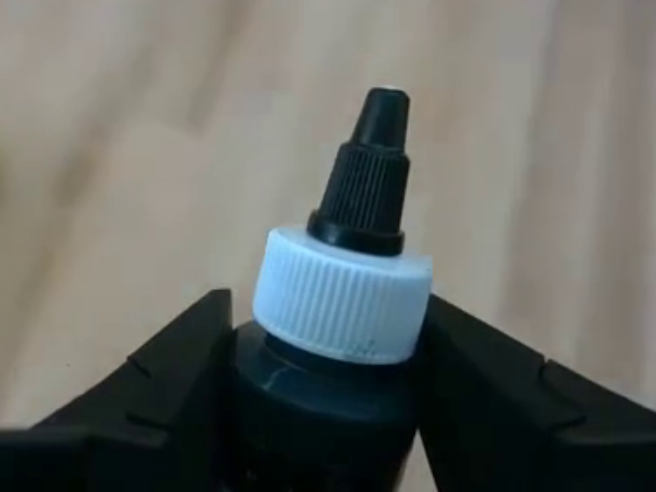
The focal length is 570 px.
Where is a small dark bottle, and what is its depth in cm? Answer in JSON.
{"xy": [321, 414], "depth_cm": 7.7}
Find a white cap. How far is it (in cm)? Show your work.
Position in the image: (341, 299)
Edges: (259, 280), (422, 317)
Size in pixels = √((422 - 259)² + (317 - 280)²) = 167 px
Actual size ≈ 2.5 cm
Depth = focal length × actual size / size in pixels = 570 × 2.5 / 167 = 8.5 cm
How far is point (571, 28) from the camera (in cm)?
34.7
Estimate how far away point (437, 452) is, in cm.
8.8
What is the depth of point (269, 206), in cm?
30.9
